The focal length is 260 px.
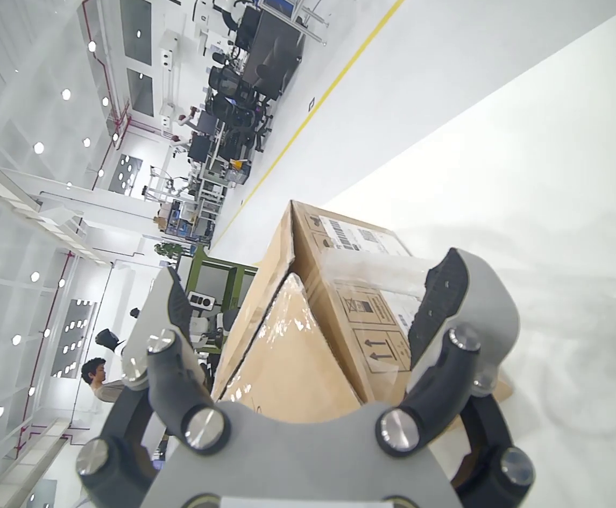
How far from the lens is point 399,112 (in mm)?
1479

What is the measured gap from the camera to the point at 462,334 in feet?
0.230

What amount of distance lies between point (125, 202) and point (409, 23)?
5654 mm

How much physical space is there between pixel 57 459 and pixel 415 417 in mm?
7652

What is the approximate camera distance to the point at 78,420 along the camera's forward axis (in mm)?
4950

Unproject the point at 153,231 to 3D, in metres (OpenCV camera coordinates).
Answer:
(-3.169, -0.460, 5.216)

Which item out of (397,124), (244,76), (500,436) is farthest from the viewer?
(244,76)

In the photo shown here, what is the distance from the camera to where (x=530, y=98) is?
0.232 meters

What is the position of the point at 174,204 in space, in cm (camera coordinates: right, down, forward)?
(-268.6, -98.0, 513.5)

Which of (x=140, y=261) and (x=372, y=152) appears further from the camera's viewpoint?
(x=140, y=261)

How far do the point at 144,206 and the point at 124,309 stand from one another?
229.8cm

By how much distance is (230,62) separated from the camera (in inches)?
137.28

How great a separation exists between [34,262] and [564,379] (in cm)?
747.5

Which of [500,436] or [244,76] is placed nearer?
[500,436]

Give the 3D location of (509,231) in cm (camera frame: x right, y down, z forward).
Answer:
(19.4, -2.2, 23.3)

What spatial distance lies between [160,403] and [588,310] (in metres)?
0.270

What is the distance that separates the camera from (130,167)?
5471mm

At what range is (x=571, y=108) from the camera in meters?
0.198

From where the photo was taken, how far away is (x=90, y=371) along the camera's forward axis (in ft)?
7.793

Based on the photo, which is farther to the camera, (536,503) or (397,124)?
(397,124)

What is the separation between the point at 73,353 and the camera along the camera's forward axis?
5.216 meters

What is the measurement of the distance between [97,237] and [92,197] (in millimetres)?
1085

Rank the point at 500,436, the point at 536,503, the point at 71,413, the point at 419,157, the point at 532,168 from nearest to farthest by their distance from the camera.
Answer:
the point at 500,436
the point at 536,503
the point at 532,168
the point at 419,157
the point at 71,413
